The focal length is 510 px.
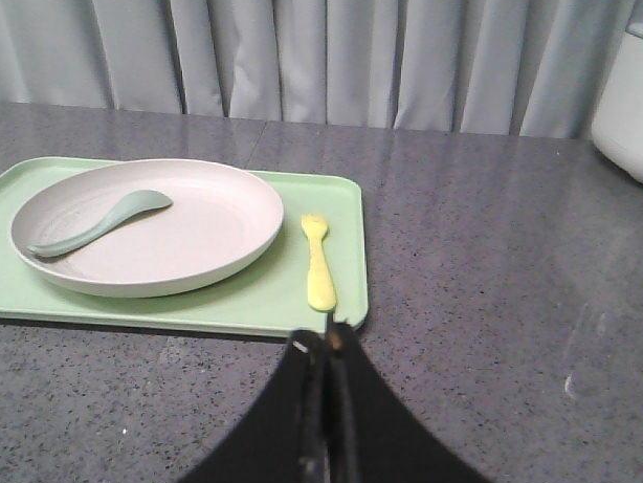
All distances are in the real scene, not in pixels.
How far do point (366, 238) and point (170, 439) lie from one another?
0.872 ft

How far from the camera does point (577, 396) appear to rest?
338 millimetres

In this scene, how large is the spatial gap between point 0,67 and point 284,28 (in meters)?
0.438

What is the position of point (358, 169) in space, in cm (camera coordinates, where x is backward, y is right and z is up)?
(-64.3, 4.7, 9.1)

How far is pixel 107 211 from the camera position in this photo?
498 mm

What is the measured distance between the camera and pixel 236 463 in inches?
2.63

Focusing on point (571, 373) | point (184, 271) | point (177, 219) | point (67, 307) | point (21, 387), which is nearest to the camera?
point (21, 387)

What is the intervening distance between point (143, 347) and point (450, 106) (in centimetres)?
59.9

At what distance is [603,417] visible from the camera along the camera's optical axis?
0.325 m

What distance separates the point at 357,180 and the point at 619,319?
0.306m

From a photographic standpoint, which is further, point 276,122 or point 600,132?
point 276,122

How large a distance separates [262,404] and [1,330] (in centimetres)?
35.1

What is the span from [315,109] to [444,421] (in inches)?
22.51

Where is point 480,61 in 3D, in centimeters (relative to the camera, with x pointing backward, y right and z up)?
(-73.3, 22.5, 25.6)

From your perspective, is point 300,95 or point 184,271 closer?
point 184,271

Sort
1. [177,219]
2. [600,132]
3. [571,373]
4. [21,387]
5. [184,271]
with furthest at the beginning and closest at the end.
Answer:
1. [600,132]
2. [177,219]
3. [184,271]
4. [571,373]
5. [21,387]

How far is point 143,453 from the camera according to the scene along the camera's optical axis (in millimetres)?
283

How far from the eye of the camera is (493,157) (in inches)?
27.57

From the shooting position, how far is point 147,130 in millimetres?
722

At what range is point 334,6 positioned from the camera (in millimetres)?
710

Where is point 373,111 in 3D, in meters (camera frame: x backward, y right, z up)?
(-0.794, 0.080, 0.201)

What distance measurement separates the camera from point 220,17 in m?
0.735
